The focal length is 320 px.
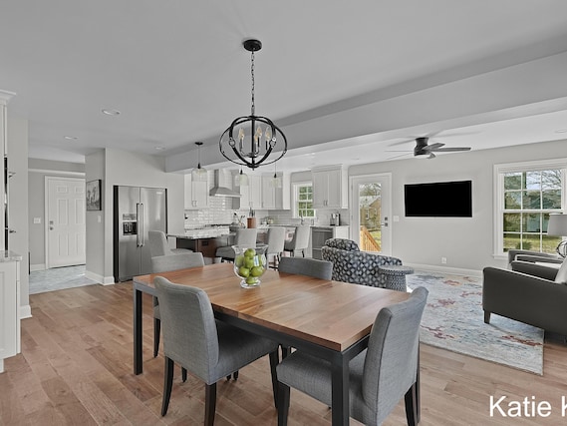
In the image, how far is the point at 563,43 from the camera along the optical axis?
223cm

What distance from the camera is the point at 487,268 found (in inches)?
136

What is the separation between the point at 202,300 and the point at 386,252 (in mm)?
6021

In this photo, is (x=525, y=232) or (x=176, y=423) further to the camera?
(x=525, y=232)

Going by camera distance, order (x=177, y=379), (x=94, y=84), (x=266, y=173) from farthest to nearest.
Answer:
(x=266, y=173)
(x=94, y=84)
(x=177, y=379)

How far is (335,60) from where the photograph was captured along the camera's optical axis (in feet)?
8.07

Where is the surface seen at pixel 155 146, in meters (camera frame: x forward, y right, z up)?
(5.31, -2.15, 1.12)

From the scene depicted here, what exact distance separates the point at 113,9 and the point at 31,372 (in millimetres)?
2692

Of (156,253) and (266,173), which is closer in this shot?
(156,253)

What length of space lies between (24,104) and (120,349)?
8.97ft

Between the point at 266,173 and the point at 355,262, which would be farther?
the point at 266,173

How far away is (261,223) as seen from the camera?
8694 millimetres

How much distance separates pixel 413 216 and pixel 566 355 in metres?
3.97

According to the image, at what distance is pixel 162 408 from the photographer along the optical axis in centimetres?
192

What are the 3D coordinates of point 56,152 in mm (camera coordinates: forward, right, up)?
(5722, -4173, 1116)

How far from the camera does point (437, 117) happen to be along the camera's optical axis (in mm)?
2813

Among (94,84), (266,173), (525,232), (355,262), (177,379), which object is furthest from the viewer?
(266,173)

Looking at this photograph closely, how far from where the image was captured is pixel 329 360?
4.21 ft

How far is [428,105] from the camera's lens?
9.37ft

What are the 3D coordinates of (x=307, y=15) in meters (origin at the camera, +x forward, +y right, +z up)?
(1.90, 0.14, 1.17)

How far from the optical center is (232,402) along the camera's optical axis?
6.84 ft

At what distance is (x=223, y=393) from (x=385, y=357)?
1364 millimetres

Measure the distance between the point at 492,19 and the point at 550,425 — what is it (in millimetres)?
2410
